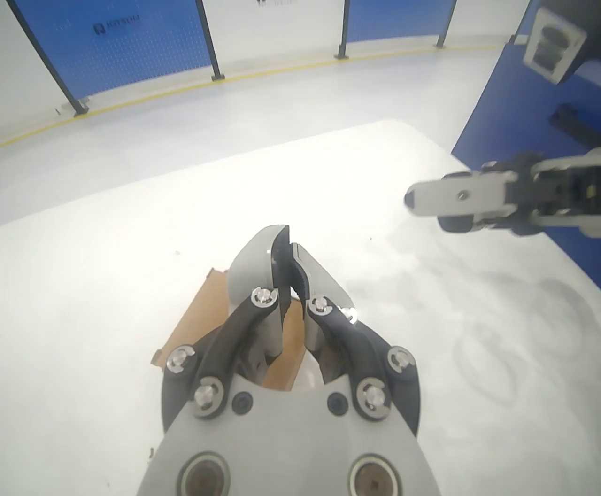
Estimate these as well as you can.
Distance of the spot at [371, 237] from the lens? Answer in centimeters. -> It's 29.6 cm away.
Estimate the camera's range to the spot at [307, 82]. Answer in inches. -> Looks like 87.0 in.
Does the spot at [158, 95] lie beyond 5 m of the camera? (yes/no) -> no
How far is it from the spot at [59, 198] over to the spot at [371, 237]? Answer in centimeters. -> roughly 206.8 cm
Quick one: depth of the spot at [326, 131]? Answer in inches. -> The camera is 67.3 in from the spot at [326, 131].
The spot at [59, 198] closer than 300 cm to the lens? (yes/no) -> yes
